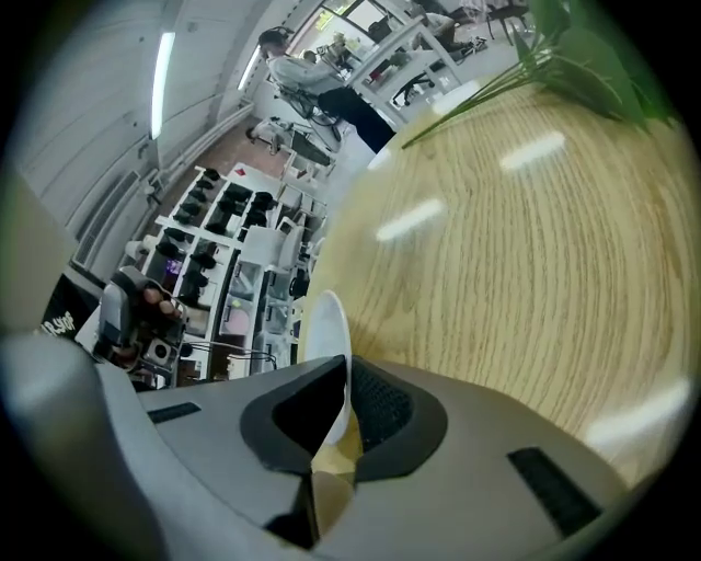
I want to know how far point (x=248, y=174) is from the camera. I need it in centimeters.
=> 210.5
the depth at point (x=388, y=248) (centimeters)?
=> 16.4
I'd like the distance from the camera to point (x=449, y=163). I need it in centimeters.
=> 12.2
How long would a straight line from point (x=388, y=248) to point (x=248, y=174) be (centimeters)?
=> 298.6
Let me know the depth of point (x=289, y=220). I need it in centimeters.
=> 168.1
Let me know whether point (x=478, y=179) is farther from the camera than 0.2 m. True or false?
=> false
